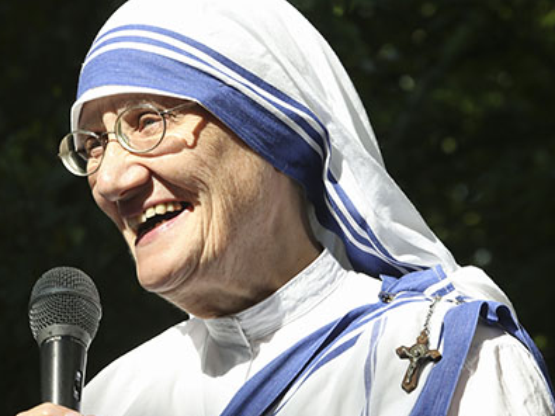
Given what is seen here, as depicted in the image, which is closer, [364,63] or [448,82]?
[364,63]

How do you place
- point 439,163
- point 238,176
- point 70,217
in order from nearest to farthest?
point 238,176 < point 70,217 < point 439,163

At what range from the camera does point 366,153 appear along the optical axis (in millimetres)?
5248

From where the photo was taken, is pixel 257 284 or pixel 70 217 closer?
pixel 257 284

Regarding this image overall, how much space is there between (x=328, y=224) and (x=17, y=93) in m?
7.08

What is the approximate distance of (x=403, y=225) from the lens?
527 centimetres

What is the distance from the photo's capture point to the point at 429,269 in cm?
519

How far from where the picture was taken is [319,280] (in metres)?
5.33

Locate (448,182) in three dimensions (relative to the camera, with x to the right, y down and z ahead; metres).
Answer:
(0.80, -0.12, 14.78)

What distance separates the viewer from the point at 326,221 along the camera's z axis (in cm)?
539

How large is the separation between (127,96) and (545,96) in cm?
1043

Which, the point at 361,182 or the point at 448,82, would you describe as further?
the point at 448,82

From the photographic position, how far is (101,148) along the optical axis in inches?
215

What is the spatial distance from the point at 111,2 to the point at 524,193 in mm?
3377

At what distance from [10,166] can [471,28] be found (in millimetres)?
3706

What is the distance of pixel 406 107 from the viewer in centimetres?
1362

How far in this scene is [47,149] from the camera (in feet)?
39.0

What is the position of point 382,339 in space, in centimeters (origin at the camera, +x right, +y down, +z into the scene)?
(16, 20, 491)

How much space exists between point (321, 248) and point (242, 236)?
10.7 inches

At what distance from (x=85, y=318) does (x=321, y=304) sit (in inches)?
24.9

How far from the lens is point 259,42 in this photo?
528 centimetres

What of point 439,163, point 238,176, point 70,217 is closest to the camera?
point 238,176

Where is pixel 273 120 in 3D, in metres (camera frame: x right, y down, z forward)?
(-0.01, -0.14, 5.21)
